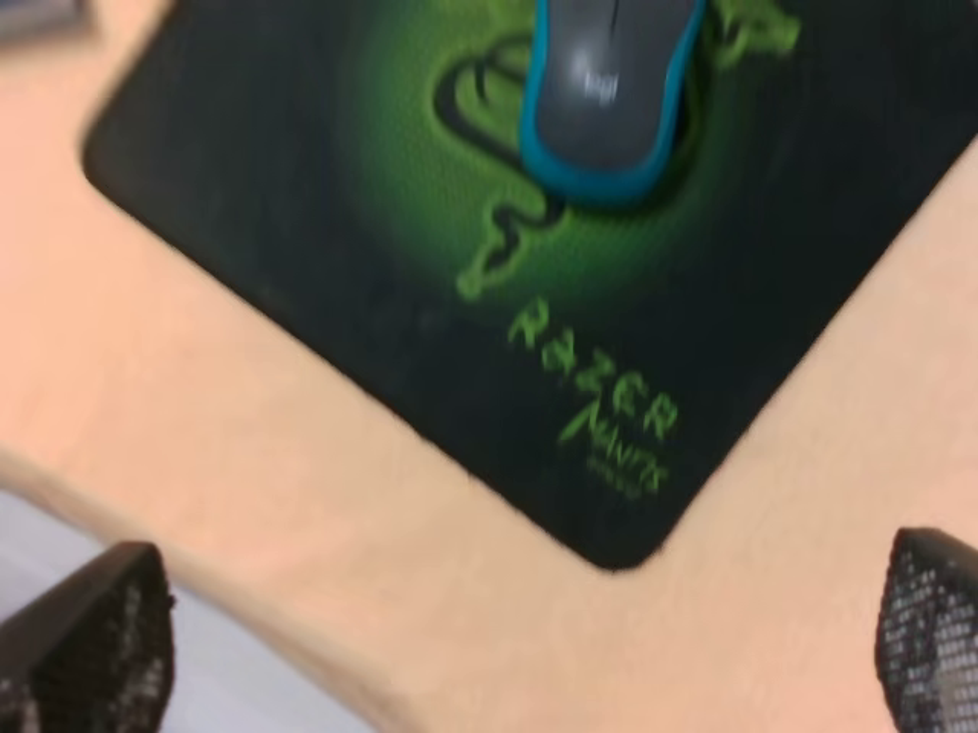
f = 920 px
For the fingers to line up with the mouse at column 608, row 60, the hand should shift 1.5 inches to the right.
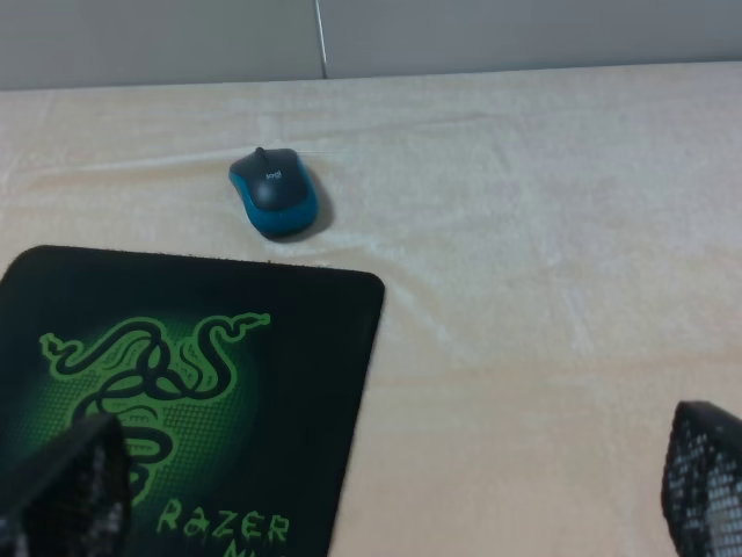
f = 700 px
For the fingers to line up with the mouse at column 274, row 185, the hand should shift 2.8 inches to the left.
